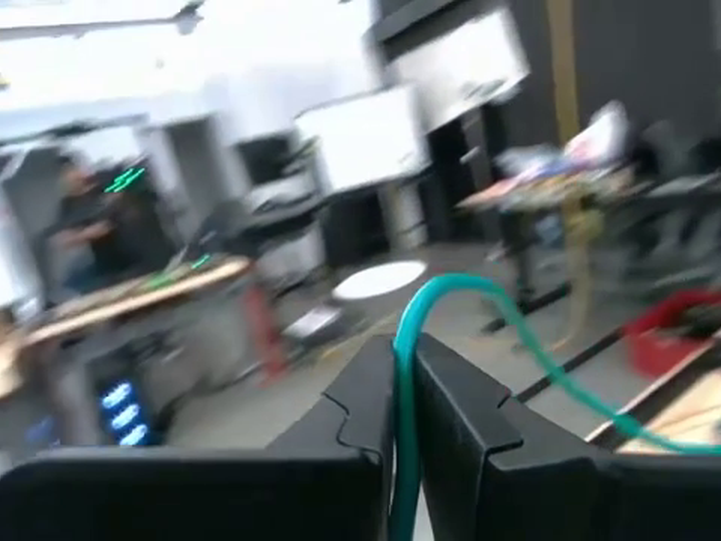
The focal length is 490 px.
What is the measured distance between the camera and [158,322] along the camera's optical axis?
2.98 metres

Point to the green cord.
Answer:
[406,397]

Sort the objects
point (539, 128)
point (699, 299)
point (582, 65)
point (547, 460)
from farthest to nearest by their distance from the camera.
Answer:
point (539, 128) → point (582, 65) → point (699, 299) → point (547, 460)

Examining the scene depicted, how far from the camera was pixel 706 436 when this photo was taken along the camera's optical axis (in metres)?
0.61

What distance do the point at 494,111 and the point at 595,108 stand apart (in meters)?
0.83

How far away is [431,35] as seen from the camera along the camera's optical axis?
14.196 feet

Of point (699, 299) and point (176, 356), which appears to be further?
point (176, 356)

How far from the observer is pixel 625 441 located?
0.63 meters

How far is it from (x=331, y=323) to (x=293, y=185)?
107.5 centimetres

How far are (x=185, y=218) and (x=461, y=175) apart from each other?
257.9 centimetres

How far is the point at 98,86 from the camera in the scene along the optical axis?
374.1 cm

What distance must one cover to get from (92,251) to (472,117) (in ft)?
10.67

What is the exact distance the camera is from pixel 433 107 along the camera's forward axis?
4522 millimetres

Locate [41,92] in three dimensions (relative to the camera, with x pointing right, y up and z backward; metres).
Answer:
(-2.393, 1.335, -3.582)

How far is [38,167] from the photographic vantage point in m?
3.34

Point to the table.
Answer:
[679, 442]

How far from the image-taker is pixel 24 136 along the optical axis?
3.51 m

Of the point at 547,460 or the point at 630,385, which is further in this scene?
the point at 630,385

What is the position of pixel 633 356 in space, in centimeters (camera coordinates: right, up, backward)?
(135.6, -43.0, -242.0)
